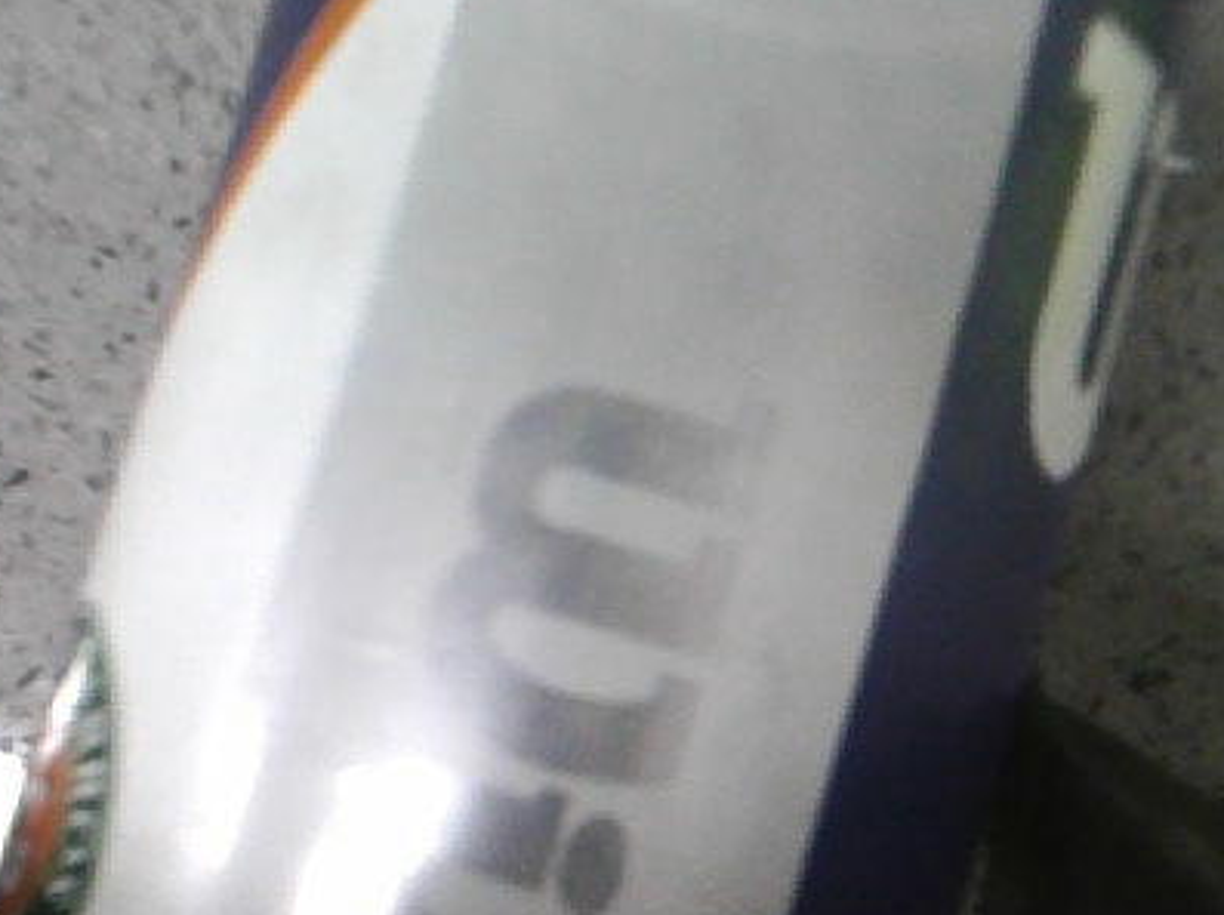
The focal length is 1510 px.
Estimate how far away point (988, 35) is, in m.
0.097
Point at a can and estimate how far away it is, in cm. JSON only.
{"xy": [513, 777], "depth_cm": 9.1}
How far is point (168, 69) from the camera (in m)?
0.178
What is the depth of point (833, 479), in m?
0.095
